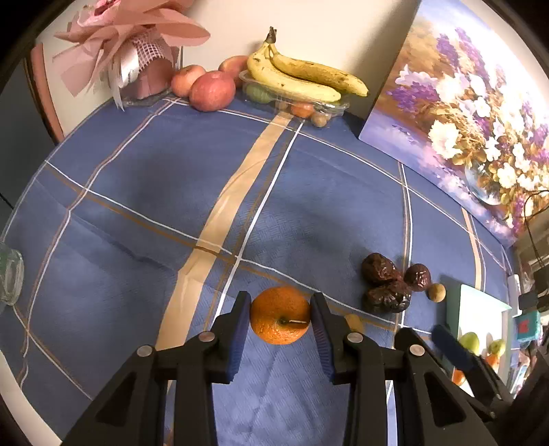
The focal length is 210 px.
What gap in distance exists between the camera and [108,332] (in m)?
0.14

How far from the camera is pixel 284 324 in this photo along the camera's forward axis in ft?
0.35

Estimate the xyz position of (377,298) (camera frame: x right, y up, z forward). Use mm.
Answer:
(98, -56, 185)

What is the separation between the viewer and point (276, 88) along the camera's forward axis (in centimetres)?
26.4

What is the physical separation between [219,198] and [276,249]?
83 mm

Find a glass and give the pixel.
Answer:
[8,274]

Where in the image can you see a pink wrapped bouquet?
(137,51)

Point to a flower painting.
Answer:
(463, 102)

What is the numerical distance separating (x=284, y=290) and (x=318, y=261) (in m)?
0.10

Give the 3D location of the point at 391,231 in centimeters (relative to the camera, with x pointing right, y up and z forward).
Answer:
(14.9, 1.3, 24.7)

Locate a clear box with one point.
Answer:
(276, 96)

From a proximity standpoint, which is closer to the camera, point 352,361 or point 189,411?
point 189,411

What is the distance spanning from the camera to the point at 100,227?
174 mm

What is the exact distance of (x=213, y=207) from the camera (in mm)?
211

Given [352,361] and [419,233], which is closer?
[352,361]

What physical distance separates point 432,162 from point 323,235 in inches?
11.72

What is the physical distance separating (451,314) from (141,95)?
24.23 inches

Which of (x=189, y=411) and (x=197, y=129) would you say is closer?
(x=189, y=411)

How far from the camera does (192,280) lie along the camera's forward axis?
7.00 inches

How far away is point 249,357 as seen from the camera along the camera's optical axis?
6.34 inches

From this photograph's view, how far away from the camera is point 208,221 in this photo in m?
0.20
